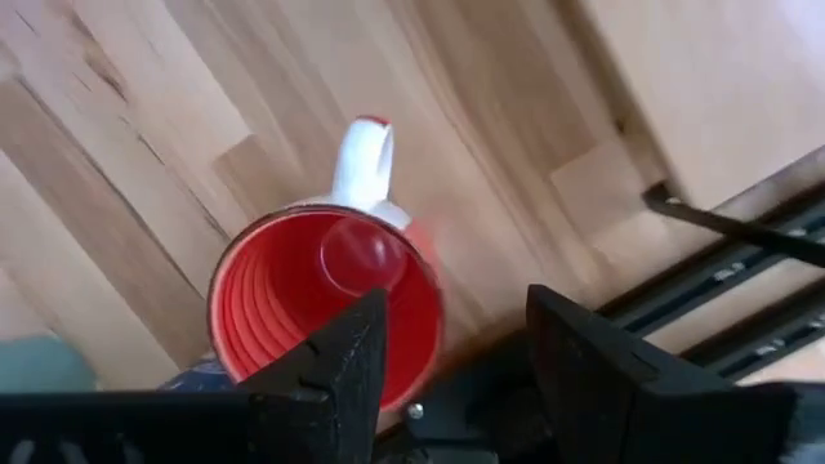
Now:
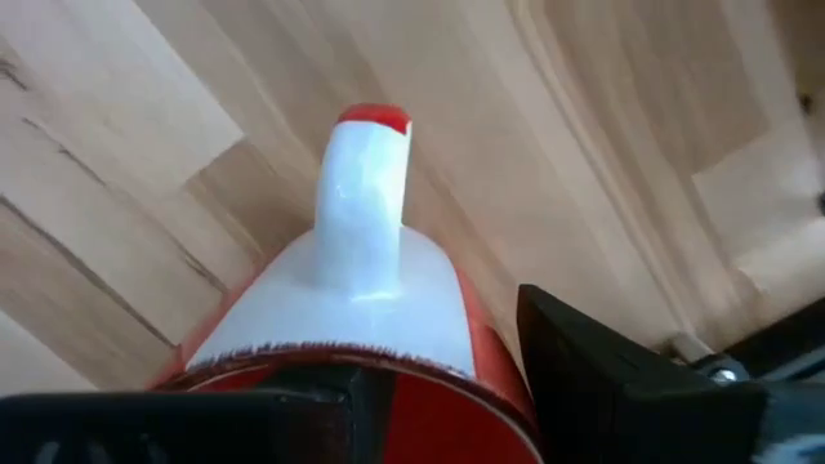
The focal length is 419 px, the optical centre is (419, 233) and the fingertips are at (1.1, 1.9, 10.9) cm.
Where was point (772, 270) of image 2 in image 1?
[618, 248]
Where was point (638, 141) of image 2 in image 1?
[509, 147]
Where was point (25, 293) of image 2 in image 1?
[97, 235]
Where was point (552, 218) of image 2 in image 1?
[452, 198]
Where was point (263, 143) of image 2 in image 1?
[262, 139]
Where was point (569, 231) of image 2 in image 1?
[464, 208]
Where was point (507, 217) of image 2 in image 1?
[423, 196]
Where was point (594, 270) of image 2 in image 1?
[484, 237]
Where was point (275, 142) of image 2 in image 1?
[269, 138]
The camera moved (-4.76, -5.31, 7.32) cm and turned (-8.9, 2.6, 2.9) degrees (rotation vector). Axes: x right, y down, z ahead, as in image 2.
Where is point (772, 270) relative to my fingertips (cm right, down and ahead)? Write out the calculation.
In image 1: (618, 248)
Lens distortion: small
With the camera's turn undone = (618, 248) rotated by (8.9, -2.6, -2.9) degrees = (596, 174)
Disparity in x = 596 - 772 = -176 px
Pixels from centre = 596 - 419 = 177 px
Depth = (focal length * move right - pixels from centre * move ahead) / disparity = (419 * (-4.76) - 177 * 7.32) / (-176) = (-1994.44 - 1295.64) / (-176) = -3290.08 / (-176) = 18.7 cm
Right of the camera: about 16.0 cm
Down from the camera: about 1.7 cm
Offset = (right, down, depth) - fingertips = (16.0, 1.7, 18.7) - (1.1, 1.9, 10.9) = (14.9, -0.2, 7.8) cm
Would closing now pinch that exact spot? no
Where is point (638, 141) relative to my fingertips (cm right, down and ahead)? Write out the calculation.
In image 1: (509, 147)
Lens distortion: small
With the camera's turn undone = (509, 147) rotated by (8.9, -2.6, -2.9) degrees = (487, 73)
Disparity in x = 487 - 638 = -151 px
Pixels from centre = 487 - 419 = 68 px
Depth = (focal length * move right - pixels from centre * move ahead) / disparity = (419 * (-4.76) - 68 * 7.32) / (-151) = (-1994.44 - 497.76) / (-151) = -2492.2 / (-151) = 16.5 cm
Right of the camera = (x - centre x) * depth / focal length = (638 - 419) * 16.5 / 419 = 8.6 cm
Down from the camera = (y - centre y) * depth / focal length = (141 - 233) * 16.5 / 419 = -3.6 cm
Offset = (right, down, depth) - fingertips = (8.6, -3.6, 16.5) - (1.1, 1.9, 10.9) = (7.5, -5.5, 5.6) cm
Would closing now pinch that exact spot? no
